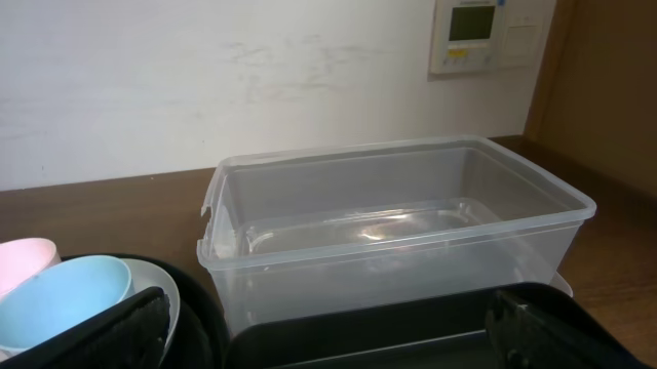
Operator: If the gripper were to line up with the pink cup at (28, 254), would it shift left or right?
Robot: left
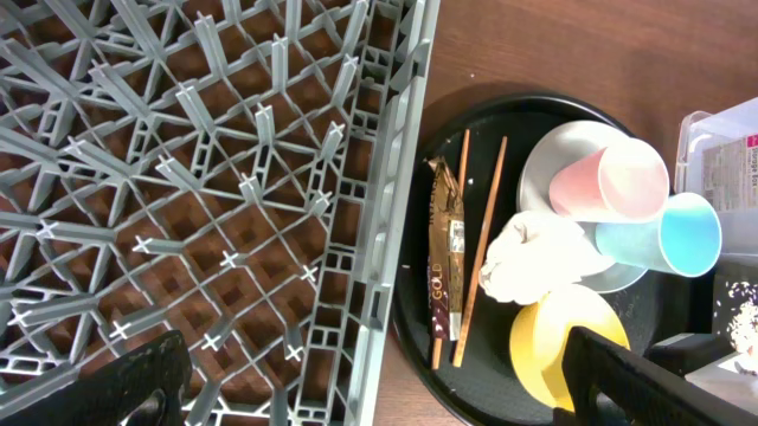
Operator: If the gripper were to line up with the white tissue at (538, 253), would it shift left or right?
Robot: right
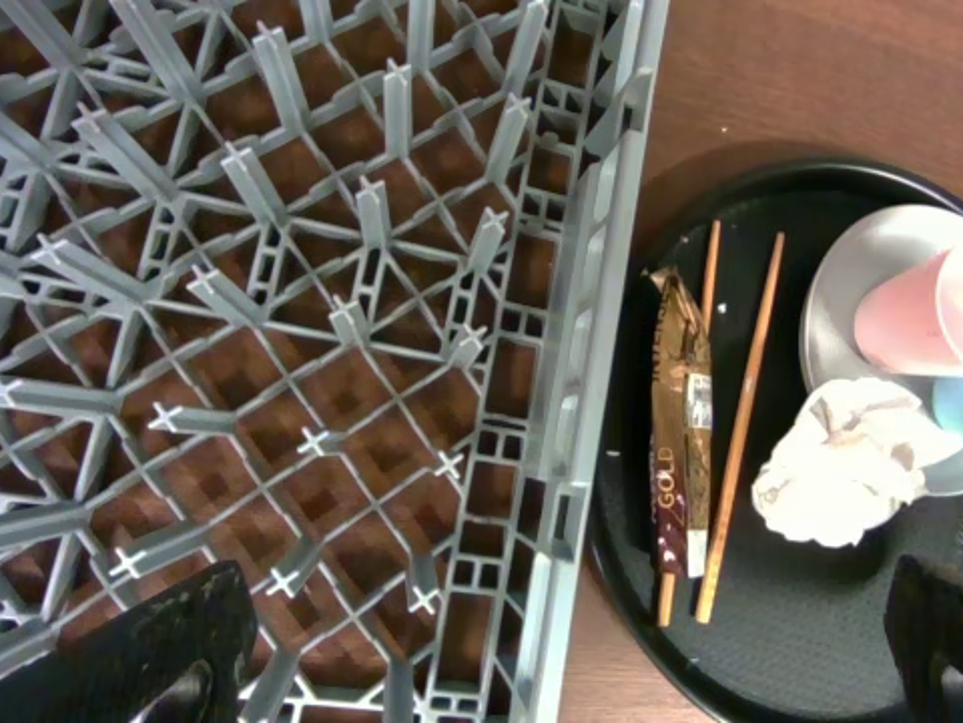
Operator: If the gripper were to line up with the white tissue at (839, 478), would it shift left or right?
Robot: right
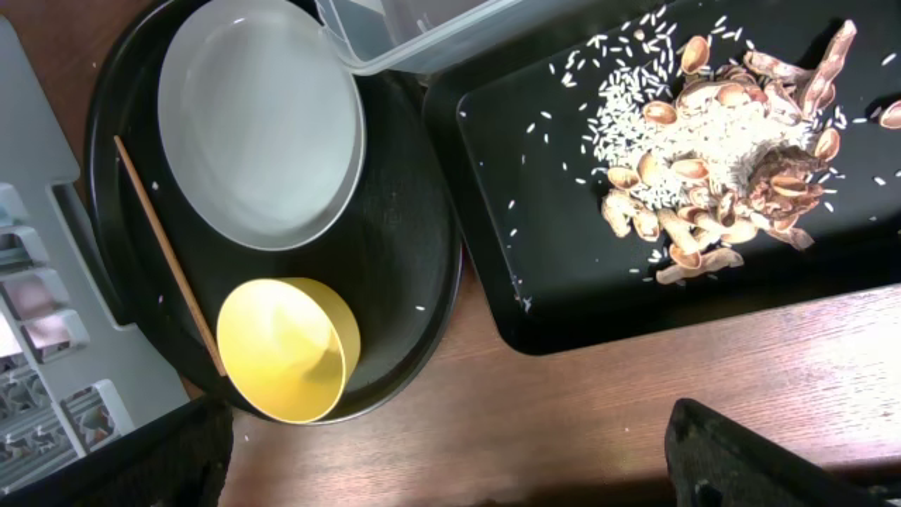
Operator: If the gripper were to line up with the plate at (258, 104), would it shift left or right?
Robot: left
